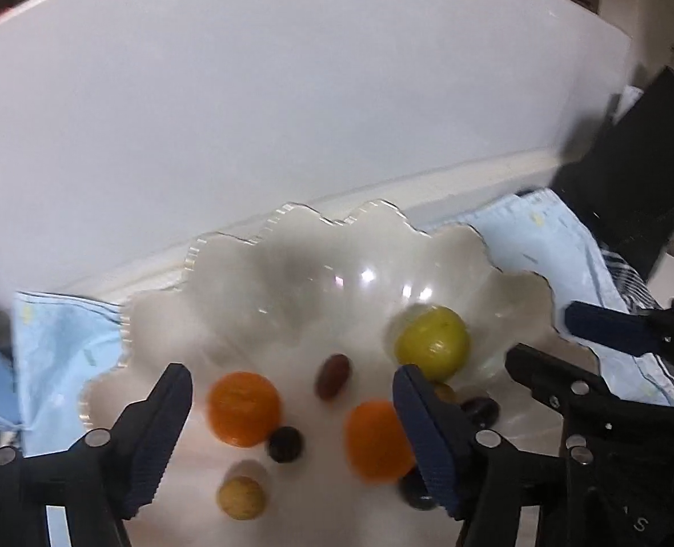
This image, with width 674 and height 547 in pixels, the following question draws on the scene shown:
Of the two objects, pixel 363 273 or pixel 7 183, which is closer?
pixel 7 183

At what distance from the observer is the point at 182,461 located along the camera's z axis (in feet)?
0.55

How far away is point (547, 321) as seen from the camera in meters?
0.19

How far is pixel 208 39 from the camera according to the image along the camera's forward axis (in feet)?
0.46

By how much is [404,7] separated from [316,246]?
174 mm

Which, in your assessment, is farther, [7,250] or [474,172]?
[474,172]

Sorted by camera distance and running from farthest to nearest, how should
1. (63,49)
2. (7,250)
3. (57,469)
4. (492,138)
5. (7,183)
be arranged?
(492,138) → (7,250) → (7,183) → (63,49) → (57,469)

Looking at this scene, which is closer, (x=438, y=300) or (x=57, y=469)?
(x=57, y=469)

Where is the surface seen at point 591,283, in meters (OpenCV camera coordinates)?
(0.256, 0.009, 0.283)

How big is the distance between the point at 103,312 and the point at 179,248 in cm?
7.3

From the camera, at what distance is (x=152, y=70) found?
0.14 metres

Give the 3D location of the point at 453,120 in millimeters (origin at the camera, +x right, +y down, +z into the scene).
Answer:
(100, -126, 262)

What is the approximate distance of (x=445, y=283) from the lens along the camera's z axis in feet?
0.77

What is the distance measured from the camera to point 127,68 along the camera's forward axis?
13.0 cm

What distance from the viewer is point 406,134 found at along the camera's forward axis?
25.2cm

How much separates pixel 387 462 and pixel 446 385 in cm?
7.8

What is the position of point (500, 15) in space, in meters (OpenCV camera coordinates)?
(0.136, -0.200, 0.198)

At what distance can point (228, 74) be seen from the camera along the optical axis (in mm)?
161

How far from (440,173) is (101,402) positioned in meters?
0.31

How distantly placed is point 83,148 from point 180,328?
0.404 feet

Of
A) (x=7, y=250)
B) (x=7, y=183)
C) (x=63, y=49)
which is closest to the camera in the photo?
(x=63, y=49)

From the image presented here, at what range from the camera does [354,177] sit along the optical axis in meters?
0.26

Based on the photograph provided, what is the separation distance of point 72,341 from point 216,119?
7.37 inches
